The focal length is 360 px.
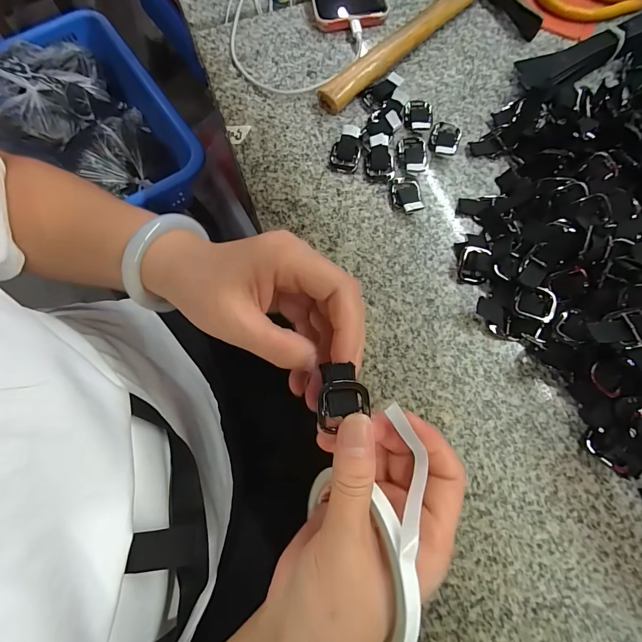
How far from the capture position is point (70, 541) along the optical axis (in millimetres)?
190

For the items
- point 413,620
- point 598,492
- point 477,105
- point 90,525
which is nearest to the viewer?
point 413,620

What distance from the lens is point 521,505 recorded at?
0.253 meters

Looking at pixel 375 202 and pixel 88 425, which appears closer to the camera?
pixel 88 425

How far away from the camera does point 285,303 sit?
0.218m

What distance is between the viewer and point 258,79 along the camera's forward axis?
1.144 feet

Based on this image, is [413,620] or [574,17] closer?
[413,620]

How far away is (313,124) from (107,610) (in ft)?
1.274

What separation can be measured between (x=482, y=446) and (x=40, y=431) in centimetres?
27.3

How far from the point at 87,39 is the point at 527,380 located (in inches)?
35.49

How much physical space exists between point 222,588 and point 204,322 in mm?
271

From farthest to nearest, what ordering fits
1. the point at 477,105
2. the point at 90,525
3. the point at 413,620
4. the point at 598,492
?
the point at 477,105, the point at 598,492, the point at 90,525, the point at 413,620

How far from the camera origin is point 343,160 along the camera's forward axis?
32.1 centimetres

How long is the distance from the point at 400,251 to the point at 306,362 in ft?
0.503

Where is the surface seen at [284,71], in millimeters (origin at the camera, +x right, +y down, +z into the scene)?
(-36, -246, 352)

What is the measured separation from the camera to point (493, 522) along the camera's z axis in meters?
0.250

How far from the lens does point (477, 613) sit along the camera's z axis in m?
0.236

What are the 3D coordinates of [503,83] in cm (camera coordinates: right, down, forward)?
(17.6, -22.8, 34.7)

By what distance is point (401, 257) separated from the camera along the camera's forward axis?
30.0cm

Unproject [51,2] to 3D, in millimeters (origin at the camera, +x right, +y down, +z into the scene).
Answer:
(-1023, -1212, 1342)

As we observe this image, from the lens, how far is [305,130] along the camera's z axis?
333 mm

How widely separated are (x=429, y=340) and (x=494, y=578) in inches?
6.36
